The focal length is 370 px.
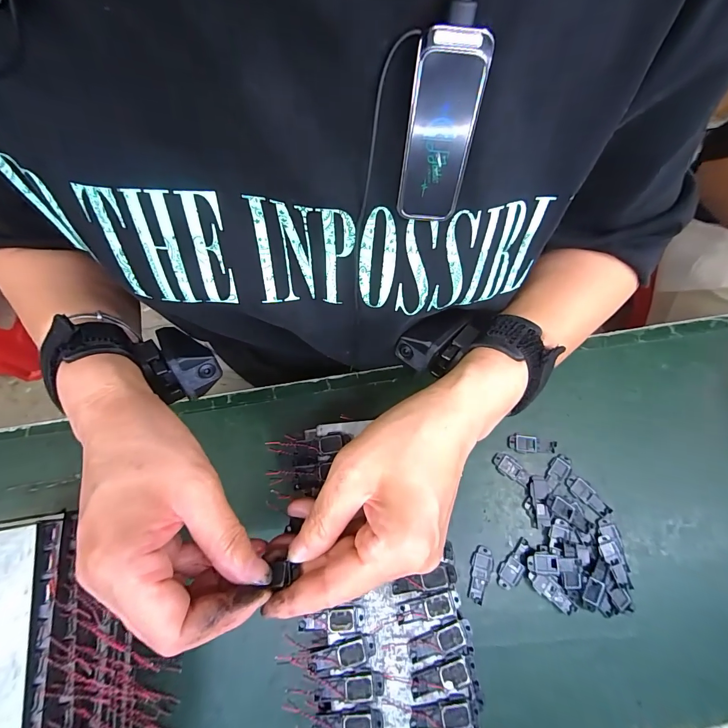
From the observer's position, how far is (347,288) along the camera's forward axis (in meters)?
0.213

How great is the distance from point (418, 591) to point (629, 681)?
0.605 feet

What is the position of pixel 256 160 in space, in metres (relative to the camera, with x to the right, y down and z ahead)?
(-0.047, -0.088, 0.160)

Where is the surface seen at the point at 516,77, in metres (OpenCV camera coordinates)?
(0.061, -0.115, 0.151)

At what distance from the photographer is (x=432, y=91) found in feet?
0.457

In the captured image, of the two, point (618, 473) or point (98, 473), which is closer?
point (98, 473)

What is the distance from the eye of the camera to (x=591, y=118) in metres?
0.170

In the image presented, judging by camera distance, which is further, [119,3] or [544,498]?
[544,498]

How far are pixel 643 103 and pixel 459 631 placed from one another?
11.49 inches

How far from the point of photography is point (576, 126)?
0.563 feet

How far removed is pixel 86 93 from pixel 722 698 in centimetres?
51.2

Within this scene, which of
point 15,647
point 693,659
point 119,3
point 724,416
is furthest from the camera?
point 724,416

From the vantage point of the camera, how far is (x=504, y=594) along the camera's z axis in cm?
27.8

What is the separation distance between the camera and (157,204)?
17.7cm

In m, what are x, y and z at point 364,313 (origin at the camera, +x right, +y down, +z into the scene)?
(0.000, -0.031, 0.227)

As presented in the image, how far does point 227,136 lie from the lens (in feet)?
0.504

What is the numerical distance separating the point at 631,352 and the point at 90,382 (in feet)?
1.401

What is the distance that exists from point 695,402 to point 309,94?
1.285 feet

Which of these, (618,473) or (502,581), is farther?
(618,473)

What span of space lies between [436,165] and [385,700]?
0.286 m

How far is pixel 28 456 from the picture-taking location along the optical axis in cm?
30.4

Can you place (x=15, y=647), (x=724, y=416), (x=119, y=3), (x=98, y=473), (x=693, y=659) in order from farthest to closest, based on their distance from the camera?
(x=724, y=416), (x=693, y=659), (x=15, y=647), (x=98, y=473), (x=119, y=3)

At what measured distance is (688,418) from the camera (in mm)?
323
